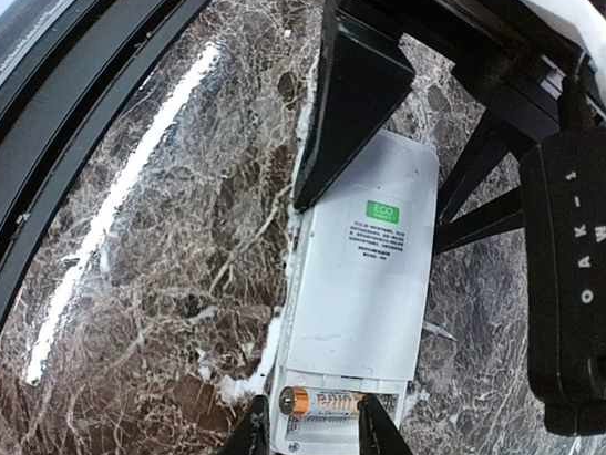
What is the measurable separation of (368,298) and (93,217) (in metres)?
0.108

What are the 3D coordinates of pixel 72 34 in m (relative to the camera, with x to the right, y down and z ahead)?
(-0.105, -0.086, 0.135)

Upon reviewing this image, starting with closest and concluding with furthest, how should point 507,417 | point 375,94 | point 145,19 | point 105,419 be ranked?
point 375,94
point 105,419
point 145,19
point 507,417

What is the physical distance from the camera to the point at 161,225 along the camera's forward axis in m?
0.137

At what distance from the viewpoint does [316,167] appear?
0.119m

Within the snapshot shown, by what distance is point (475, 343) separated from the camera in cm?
17.2

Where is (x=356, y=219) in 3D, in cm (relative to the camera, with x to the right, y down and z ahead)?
(2.0, -0.3, 14.2)

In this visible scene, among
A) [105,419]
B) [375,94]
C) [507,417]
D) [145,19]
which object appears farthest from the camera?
[507,417]

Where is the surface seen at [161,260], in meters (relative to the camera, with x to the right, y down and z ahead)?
(-0.053, 0.013, 0.135)

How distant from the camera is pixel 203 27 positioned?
6.15 inches

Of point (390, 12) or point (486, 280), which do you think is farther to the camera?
point (486, 280)

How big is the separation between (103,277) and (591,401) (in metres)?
0.144

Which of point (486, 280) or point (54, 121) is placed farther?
point (486, 280)

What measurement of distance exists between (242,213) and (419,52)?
13.9cm

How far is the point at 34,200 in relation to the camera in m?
0.123

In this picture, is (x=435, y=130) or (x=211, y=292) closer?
(x=211, y=292)

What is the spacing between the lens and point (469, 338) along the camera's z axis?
17.2cm

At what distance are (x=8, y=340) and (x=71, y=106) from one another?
0.097m

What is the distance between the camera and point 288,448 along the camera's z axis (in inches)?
4.91

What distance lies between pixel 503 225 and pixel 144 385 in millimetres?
148

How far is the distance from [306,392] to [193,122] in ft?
0.372

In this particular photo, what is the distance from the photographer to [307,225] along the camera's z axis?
14.1cm

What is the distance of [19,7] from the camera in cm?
12.4
